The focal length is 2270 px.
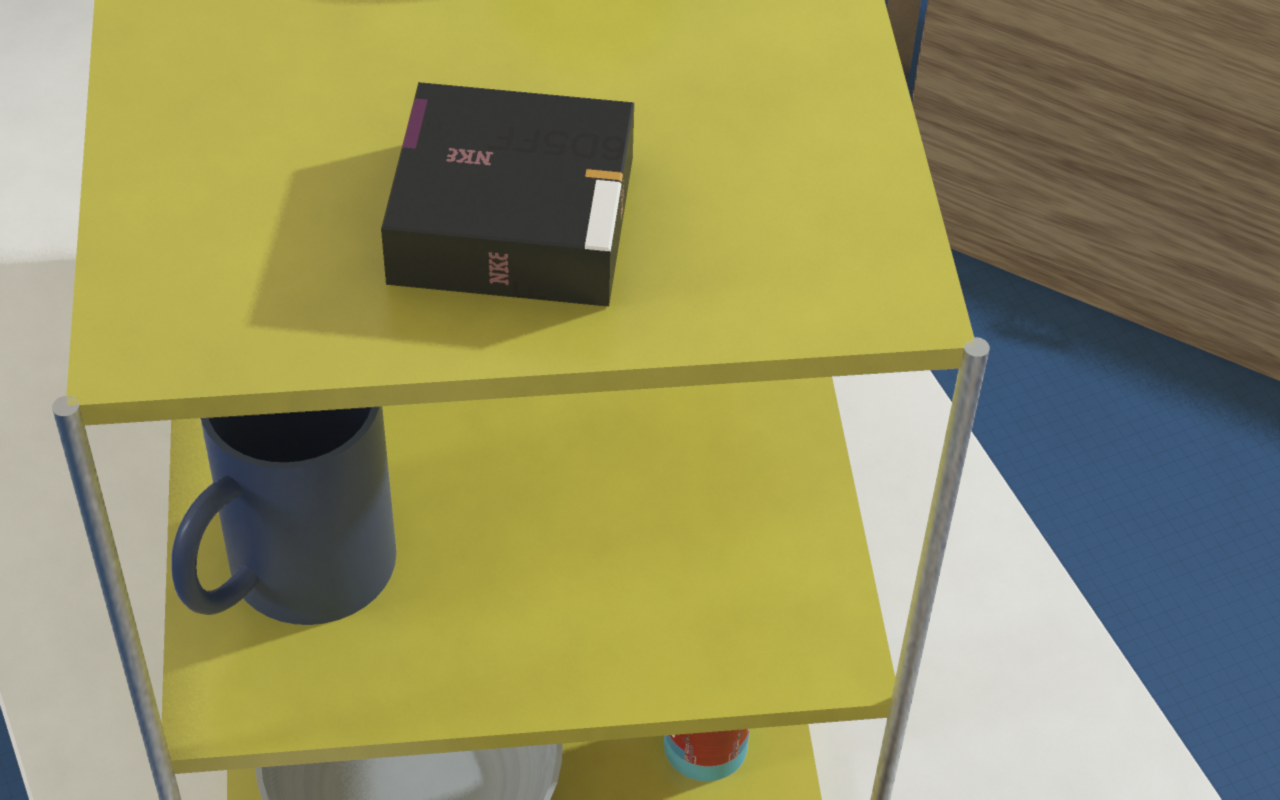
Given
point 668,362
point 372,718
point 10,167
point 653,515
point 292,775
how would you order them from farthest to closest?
point 10,167 > point 292,775 > point 653,515 > point 372,718 > point 668,362

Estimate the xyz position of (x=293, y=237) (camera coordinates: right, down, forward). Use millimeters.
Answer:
(-121, -57, 792)

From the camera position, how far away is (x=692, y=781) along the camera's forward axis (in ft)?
3.843

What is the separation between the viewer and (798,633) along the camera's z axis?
961 millimetres

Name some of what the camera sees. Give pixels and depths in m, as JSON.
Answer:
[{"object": "box", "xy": [509, 194], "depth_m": 0.767}]

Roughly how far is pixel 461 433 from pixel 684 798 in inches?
10.11

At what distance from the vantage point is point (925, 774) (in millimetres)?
1190

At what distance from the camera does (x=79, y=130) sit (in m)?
1.483

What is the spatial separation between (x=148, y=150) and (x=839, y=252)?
0.251 meters

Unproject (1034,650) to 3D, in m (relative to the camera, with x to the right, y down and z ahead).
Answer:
(0.216, 0.137, 1.242)

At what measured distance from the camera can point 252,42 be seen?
0.856 meters

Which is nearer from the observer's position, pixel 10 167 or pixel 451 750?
pixel 451 750

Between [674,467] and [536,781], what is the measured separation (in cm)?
21.8

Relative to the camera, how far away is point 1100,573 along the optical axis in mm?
2043

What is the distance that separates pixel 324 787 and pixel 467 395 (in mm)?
457

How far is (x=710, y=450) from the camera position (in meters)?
1.023

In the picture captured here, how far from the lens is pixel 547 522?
995mm

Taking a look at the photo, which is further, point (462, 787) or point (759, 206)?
point (462, 787)
